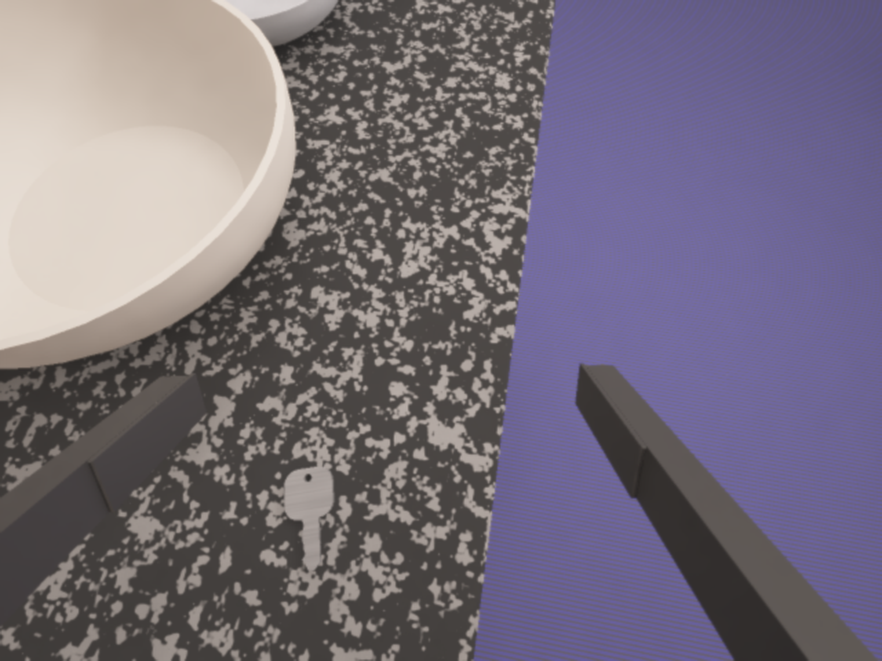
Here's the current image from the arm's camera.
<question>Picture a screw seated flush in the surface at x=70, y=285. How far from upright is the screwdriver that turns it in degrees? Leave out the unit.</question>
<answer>0</answer>
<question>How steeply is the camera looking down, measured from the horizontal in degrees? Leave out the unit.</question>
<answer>69</answer>
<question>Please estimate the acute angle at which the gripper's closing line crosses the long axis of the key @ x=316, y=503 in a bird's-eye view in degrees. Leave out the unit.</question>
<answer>83</answer>
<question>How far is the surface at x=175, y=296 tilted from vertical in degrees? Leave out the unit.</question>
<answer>6</answer>
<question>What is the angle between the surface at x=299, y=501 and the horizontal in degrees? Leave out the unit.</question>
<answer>0</answer>
